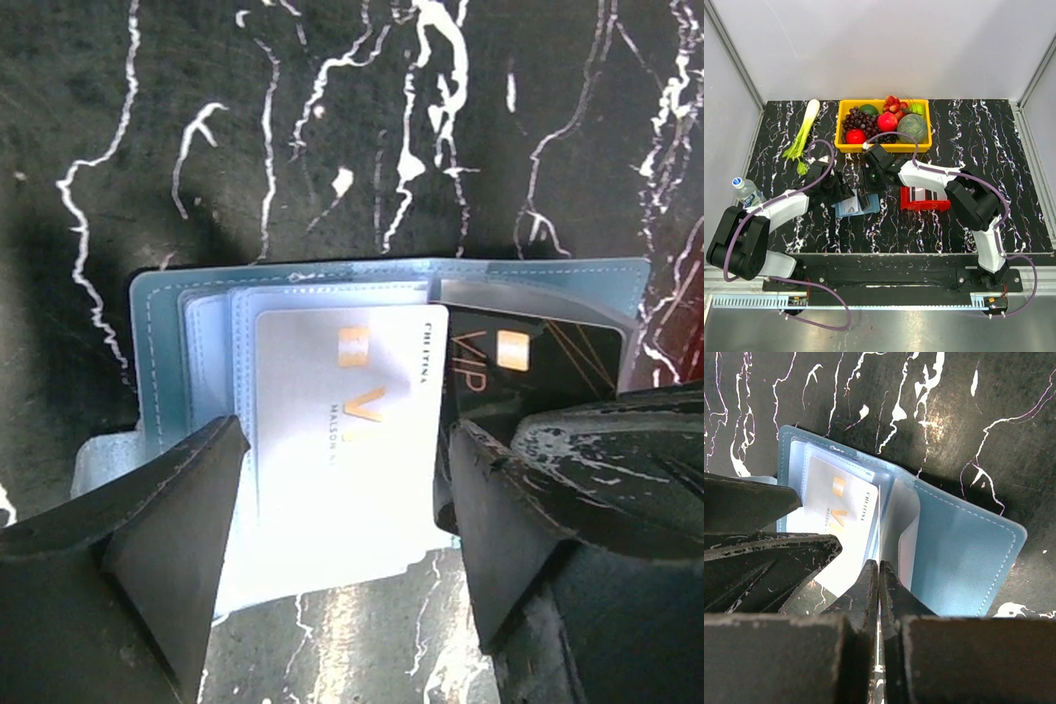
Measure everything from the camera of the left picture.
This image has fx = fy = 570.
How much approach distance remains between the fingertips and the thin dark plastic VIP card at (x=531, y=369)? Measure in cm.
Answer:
1.6 centimetres.
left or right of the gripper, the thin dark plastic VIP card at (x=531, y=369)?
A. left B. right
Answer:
B
